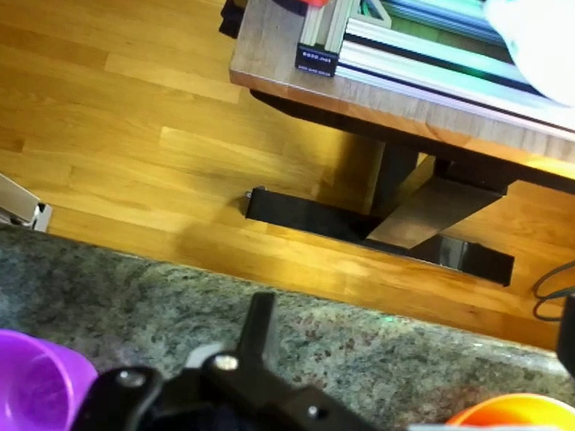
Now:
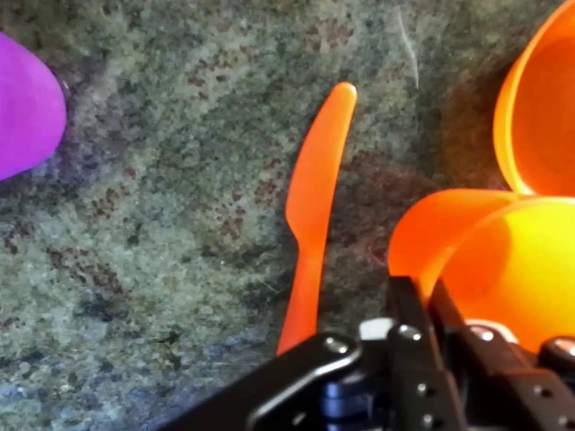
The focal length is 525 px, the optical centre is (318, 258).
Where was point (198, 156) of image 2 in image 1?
out of view
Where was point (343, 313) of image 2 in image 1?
out of view
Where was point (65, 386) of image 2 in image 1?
out of view
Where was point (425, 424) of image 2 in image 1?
on the gripper
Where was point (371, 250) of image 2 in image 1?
out of view
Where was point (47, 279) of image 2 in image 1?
out of view
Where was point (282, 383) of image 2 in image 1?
on the gripper
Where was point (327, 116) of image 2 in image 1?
out of view
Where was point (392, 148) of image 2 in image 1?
out of view
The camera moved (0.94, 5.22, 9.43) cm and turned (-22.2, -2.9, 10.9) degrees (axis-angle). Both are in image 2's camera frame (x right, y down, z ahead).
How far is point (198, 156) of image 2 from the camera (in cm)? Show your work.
In image 1: out of view, so can't triangulate
Estimated depth ≈ 25.7 cm
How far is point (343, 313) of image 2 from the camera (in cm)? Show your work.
In image 1: out of view, so can't triangulate
Estimated depth ≈ 28.0 cm
